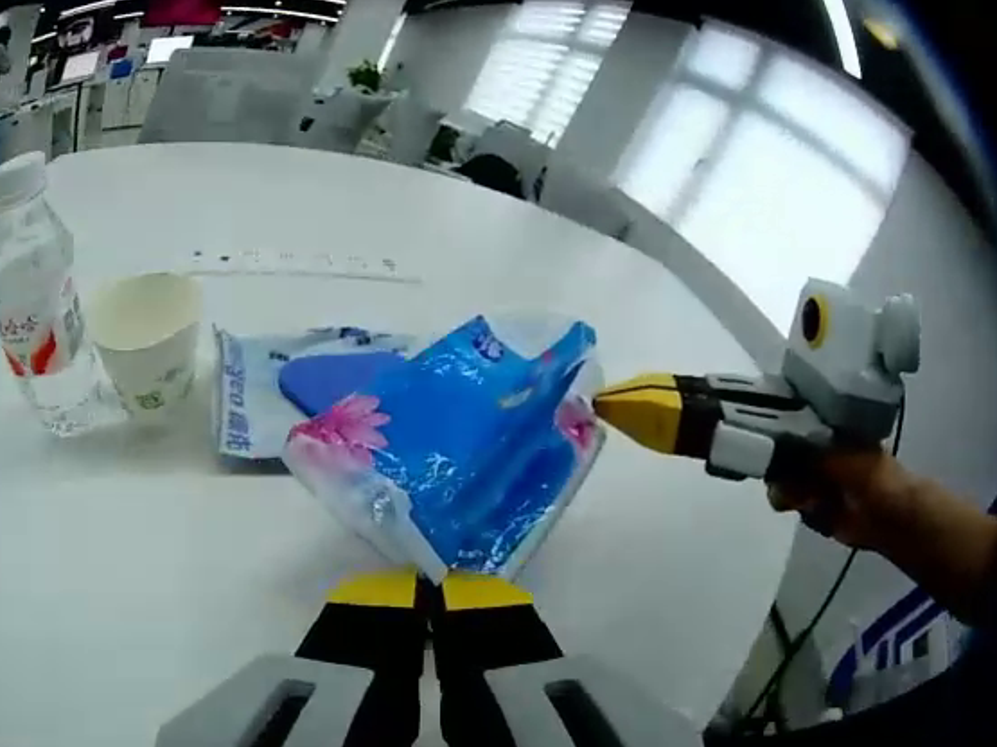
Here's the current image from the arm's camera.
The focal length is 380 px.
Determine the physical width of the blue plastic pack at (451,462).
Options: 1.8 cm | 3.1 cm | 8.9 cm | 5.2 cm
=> 8.9 cm
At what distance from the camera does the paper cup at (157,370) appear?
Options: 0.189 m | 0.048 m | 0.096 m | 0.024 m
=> 0.189 m
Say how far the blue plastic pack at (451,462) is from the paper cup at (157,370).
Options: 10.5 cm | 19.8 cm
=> 19.8 cm
